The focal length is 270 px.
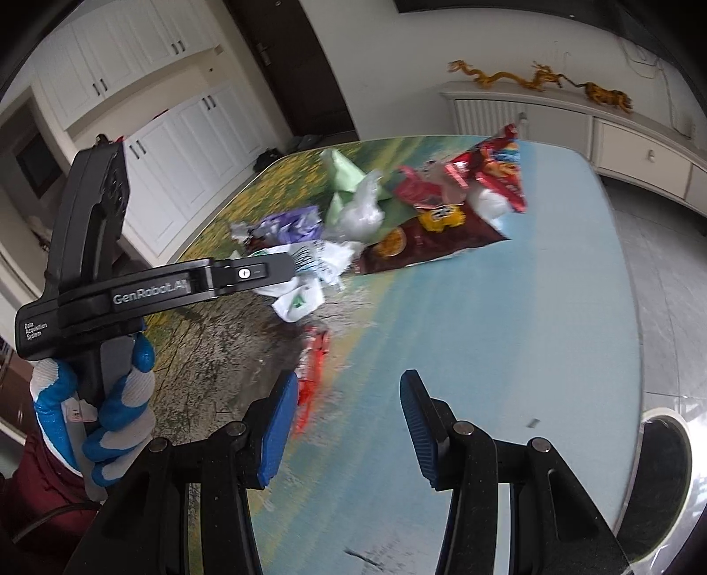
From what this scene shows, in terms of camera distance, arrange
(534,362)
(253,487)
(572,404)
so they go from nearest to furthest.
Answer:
(253,487)
(572,404)
(534,362)

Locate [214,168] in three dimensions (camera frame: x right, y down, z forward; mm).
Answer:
(-1061, -1095, 1747)

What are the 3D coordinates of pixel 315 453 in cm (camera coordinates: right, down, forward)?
(-2.0, 8.5, 14.2)

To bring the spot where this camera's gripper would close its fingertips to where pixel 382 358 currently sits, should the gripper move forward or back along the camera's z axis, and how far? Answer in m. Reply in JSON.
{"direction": "forward", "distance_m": 0.037}

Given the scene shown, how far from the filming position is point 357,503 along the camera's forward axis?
11.7cm

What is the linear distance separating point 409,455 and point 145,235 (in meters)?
1.98

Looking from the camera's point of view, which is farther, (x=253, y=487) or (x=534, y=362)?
(x=534, y=362)

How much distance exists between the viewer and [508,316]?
0.15m

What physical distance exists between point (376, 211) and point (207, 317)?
0.646 ft

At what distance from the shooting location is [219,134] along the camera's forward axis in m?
1.67

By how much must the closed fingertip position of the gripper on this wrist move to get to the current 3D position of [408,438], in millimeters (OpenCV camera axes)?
(31, 33, 2)

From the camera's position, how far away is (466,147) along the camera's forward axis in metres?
0.30

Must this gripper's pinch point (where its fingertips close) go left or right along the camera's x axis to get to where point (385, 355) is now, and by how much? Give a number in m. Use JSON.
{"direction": "right", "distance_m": 0.021}

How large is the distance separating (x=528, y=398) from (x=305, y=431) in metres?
0.13

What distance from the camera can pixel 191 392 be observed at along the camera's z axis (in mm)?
202

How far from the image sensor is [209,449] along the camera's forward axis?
0.07 m

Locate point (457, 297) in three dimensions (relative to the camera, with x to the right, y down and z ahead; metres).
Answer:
(0.073, -0.007, 0.173)

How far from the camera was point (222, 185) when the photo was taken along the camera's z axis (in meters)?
1.86

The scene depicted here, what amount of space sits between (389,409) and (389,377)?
20mm

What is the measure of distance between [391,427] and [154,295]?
135 millimetres

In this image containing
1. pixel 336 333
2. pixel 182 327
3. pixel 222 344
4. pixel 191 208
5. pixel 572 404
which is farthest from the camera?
pixel 191 208

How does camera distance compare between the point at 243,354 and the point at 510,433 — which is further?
the point at 243,354

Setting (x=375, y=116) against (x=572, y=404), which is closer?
(x=572, y=404)

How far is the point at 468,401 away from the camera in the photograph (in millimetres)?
132

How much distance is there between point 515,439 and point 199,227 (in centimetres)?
218.9

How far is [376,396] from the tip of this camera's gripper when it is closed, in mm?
32

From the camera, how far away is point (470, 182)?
187mm
